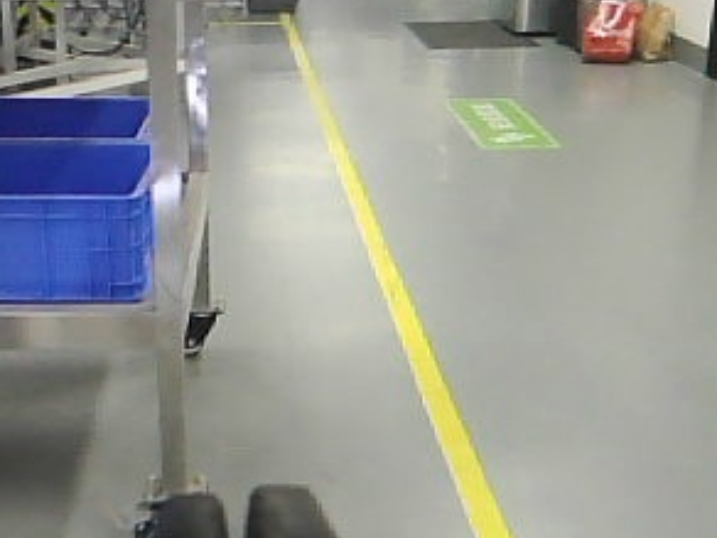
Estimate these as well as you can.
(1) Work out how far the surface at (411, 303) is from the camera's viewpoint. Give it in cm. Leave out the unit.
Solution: 272.1
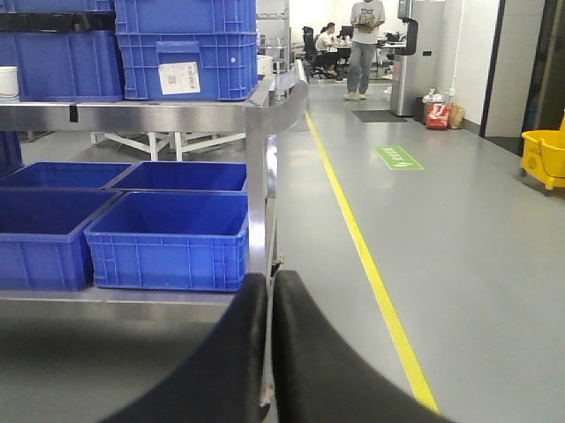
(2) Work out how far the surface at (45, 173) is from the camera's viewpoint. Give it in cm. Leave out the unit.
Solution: 155.3
